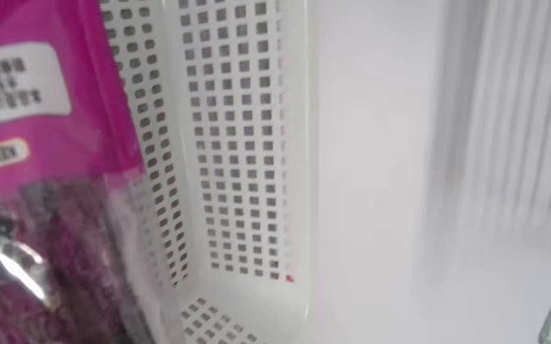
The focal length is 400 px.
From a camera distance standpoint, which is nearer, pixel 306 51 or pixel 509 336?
pixel 306 51

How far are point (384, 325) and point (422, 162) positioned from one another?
172mm

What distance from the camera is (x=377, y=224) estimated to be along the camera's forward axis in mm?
414

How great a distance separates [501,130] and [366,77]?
0.111 meters

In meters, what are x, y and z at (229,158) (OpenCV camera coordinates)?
(-0.038, -0.009, 0.322)

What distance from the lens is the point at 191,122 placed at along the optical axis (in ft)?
1.058

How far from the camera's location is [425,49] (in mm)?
362

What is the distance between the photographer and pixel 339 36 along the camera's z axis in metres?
0.385

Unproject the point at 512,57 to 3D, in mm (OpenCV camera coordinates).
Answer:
(166, -73, 340)

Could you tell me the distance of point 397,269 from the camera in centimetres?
41.7

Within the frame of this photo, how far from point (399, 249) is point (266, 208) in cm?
16.0

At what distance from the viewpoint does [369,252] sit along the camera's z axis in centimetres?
42.6

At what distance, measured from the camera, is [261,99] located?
0.973 feet

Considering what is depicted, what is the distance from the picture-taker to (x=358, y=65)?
384 millimetres

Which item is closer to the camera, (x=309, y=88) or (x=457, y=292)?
(x=309, y=88)

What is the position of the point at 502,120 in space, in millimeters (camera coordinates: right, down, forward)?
(169, -33, 353)

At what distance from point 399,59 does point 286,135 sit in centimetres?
13.0

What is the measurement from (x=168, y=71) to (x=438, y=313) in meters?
0.330

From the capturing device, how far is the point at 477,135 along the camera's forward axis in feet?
1.184

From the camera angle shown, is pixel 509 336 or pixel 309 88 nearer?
pixel 309 88

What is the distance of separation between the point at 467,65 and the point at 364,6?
92 millimetres
